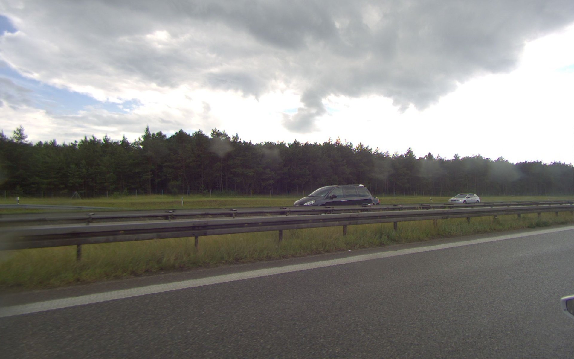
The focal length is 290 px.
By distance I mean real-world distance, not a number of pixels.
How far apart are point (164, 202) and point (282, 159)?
26752 mm

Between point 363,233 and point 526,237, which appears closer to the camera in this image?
point 363,233

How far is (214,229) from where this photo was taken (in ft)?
19.5

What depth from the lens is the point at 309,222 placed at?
7099mm

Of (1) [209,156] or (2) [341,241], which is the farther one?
(1) [209,156]

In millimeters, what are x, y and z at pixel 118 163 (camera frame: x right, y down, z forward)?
(-28498, -2960, 49044)

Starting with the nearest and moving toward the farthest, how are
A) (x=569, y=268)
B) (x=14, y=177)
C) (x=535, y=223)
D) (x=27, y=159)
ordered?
(x=569, y=268) → (x=535, y=223) → (x=14, y=177) → (x=27, y=159)

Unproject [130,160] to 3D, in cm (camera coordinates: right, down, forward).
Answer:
(-2709, -346, 5025)

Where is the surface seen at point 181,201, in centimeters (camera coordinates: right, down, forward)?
(-1370, 237, 3741)

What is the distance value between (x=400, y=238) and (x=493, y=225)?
16.0 ft

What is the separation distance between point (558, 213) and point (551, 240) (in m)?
8.70

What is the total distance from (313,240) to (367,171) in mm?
62469

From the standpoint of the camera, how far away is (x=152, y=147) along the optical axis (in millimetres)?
53570

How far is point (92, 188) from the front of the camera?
4854 centimetres

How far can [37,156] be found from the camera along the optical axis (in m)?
42.7

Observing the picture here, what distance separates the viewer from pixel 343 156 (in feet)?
225

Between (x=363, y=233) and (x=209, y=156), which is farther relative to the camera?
(x=209, y=156)

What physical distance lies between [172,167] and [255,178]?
14.7 metres

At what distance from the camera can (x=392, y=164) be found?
75.3 m

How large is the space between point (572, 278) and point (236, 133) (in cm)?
5459

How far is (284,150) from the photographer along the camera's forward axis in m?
58.7

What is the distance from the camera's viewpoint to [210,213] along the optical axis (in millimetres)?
9644

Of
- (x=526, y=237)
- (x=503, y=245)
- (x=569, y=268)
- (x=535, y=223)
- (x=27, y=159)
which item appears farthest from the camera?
(x=27, y=159)
